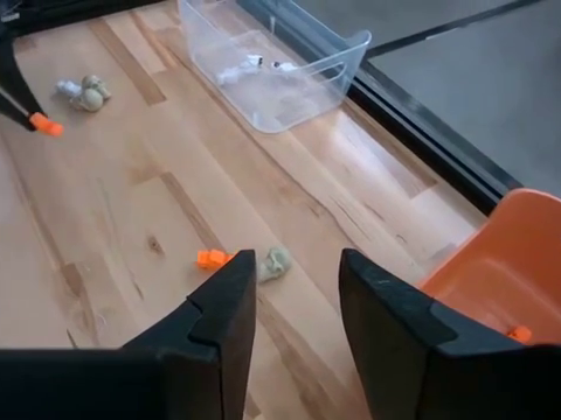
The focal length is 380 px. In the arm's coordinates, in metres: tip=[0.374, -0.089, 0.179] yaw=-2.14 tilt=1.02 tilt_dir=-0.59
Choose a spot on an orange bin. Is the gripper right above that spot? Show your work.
Orange bin: pixel (544, 279)
Where the gripper would land: (277, 401)
Error right in the picture: about 0.216 m
Error up in the picture: about 0.088 m
Picture right, in the arm's axes = (cos(yaw), sin(yaw)) = (cos(-2.14), sin(-2.14)) = (-0.539, -0.842)
Picture up, in the arm's axes = (-sin(yaw), cos(yaw)) = (0.842, -0.539)
Move = error right * picture right + error up * picture up = 0.216 * (-0.539, -0.842) + 0.088 * (0.842, -0.539) = (-0.042, -0.229) m
Goal = tip + move = (0.374, -0.089) + (-0.042, -0.229) = (0.332, -0.318) m
Distance to move = sqrt((-0.042)^2 + (-0.229)^2) = 0.233 m
Lined up (within 0.02 m)? 0.233 >= 0.02, so no
